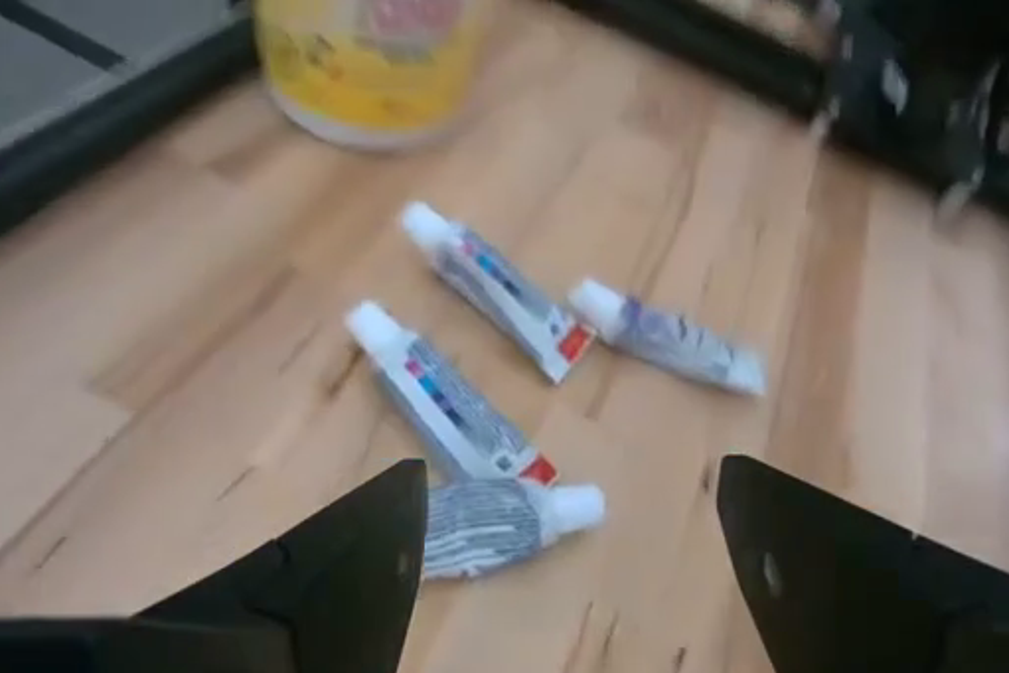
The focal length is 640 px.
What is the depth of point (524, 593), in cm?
22.7
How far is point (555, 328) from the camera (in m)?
0.28
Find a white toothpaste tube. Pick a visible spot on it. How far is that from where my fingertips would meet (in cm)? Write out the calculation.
Where the fingertips would meet: at (582, 473), depth ≈ 11.0 cm
White toothpaste tube: at (652, 334), depth ≈ 29.4 cm
Forward = object depth − fingertip depth = 29.4 − 11.0 = 18.4 cm
Right of the fingertips ≈ 4.9 cm
Down from the fingertips ≈ -3.1 cm
Total distance = √(forward² + right² + down²) = √(18.4² + 4.9² + (-3.1)²) = 19.3 cm
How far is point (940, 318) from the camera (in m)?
0.38
